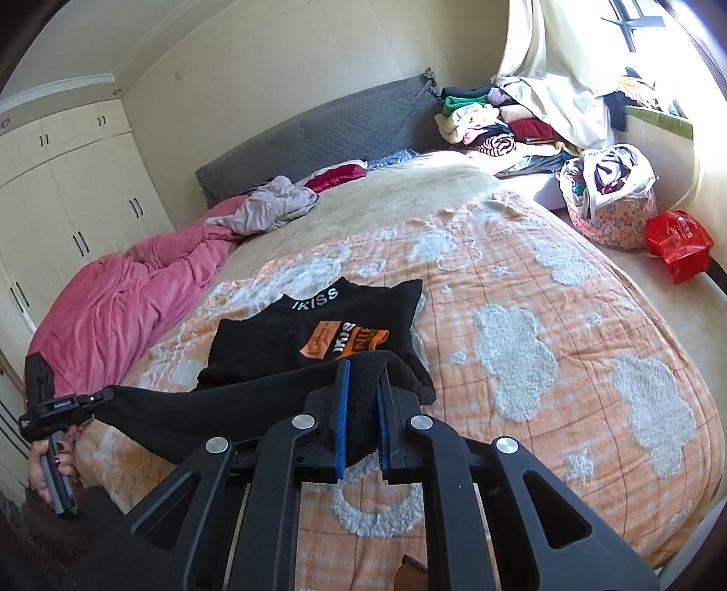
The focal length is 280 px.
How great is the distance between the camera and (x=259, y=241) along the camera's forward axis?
46.92 inches

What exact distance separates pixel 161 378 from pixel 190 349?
0.106 meters

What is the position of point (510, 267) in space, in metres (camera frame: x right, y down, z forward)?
(0.240, -0.051, 0.403)

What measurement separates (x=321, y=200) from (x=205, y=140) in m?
1.725

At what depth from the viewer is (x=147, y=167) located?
2189 mm

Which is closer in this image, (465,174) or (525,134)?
(465,174)

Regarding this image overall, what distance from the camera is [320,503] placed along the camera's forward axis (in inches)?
8.40

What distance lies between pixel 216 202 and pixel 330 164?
3.670ft

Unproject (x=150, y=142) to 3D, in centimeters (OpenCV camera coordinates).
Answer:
(-230.5, -170.0, 203.5)

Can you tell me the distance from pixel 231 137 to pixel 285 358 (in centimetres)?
252.7

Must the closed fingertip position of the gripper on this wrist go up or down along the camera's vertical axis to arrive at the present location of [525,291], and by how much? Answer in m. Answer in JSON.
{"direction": "up", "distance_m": 0.047}

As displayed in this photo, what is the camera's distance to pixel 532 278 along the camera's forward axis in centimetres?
36.1

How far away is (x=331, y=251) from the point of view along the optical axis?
71.7 centimetres

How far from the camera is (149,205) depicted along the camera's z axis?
88.92 inches

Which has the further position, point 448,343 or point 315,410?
point 448,343

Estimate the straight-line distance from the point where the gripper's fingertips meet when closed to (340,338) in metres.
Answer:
0.260

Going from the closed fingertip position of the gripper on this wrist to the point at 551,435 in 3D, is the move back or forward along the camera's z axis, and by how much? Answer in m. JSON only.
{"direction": "forward", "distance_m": 0.056}

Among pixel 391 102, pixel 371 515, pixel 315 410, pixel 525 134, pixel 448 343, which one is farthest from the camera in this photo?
pixel 391 102

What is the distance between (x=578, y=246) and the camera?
14.86 inches

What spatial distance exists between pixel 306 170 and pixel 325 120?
0.438 metres

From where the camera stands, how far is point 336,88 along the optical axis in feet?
5.956

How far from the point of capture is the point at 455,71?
1.598m

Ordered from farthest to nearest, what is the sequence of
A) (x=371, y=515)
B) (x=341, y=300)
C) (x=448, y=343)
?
(x=341, y=300) → (x=448, y=343) → (x=371, y=515)

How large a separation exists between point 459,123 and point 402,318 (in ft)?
5.045

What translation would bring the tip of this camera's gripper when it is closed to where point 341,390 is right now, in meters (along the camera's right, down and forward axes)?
(-0.008, -0.005, -0.037)

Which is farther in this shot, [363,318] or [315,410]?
[363,318]

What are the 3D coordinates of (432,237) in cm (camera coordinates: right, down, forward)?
(15.6, -13.4, 58.5)
